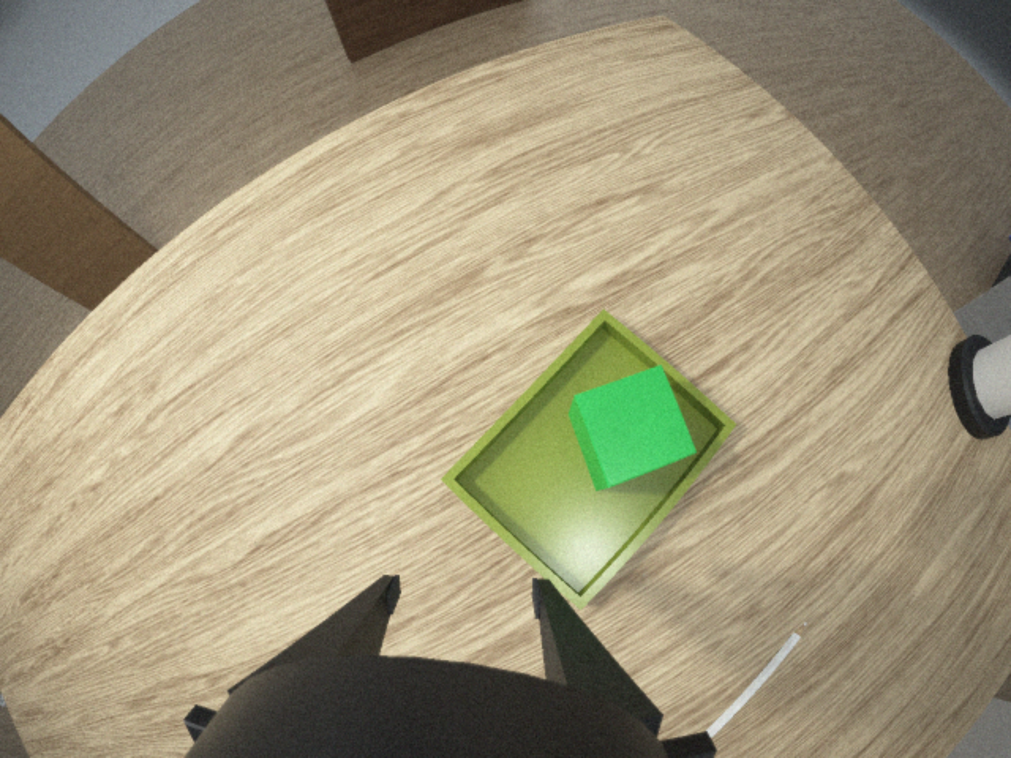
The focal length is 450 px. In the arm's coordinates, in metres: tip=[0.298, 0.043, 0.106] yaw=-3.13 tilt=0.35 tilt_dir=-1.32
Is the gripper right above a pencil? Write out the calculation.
Pencil: pixel (757, 682)
Spot straight below the gripper: (497, 551)
Offset right in the image: about 0.160 m
Offset up in the image: about -0.096 m
Image right, in the arm's axes = (cos(yaw), sin(yaw)) = (cos(-3.13), sin(-3.13)) = (-1.000, -0.012)
Image up, in the arm's axes = (-sin(yaw), cos(yaw)) = (0.012, -1.000)
Move = offset right * image right + offset up * image up = 0.160 * (-1.000, -0.012) + (-0.096) * (0.012, -1.000) = (-0.161, 0.094) m
Target = tip + move = (0.298, 0.043) + (-0.161, 0.094) = (0.137, 0.137) m
Length of the move = sqrt((-0.161)^2 + 0.094^2) = 0.186 m
Lined up (within 0.02 m)? 0.186 >= 0.02, so no
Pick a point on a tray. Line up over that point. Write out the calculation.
Tray: pixel (555, 472)
Spot straight below the gripper: (497, 551)
Offset right in the image: about 0.034 m
Offset up in the image: about 0.046 m
Image right, in the arm's axes = (cos(yaw), sin(yaw)) = (cos(-3.13), sin(-3.13)) = (-1.000, -0.012)
Image up, in the arm's axes = (-sin(yaw), cos(yaw)) = (0.012, -1.000)
Move = offset right * image right + offset up * image up = 0.034 * (-1.000, -0.012) + 0.046 * (0.012, -1.000) = (-0.033, -0.046) m
Target = tip + move = (0.298, 0.043) + (-0.033, -0.046) = (0.265, -0.003) m
Length of the move = sqrt((-0.033)^2 + (-0.046)^2) = 0.057 m
Already lined up (within 0.02 m)? 0.057 >= 0.02, so no
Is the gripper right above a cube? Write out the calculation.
Cube: pixel (629, 428)
Spot straight below the gripper: (497, 551)
Offset right in the image: about 0.068 m
Offset up in the image: about 0.062 m
Image right, in the arm's axes = (cos(yaw), sin(yaw)) = (cos(-3.13), sin(-3.13)) = (-1.000, -0.012)
Image up, in the arm's axes = (-sin(yaw), cos(yaw)) = (0.012, -1.000)
Move = offset right * image right + offset up * image up = 0.068 * (-1.000, -0.012) + 0.062 * (0.012, -1.000) = (-0.067, -0.063) m
Target = tip + move = (0.298, 0.043) + (-0.067, -0.063) = (0.231, -0.020) m
Length of the move = sqrt((-0.067)^2 + (-0.063)^2) = 0.092 m
Lined up (within 0.02 m)? 0.092 >= 0.02, so no
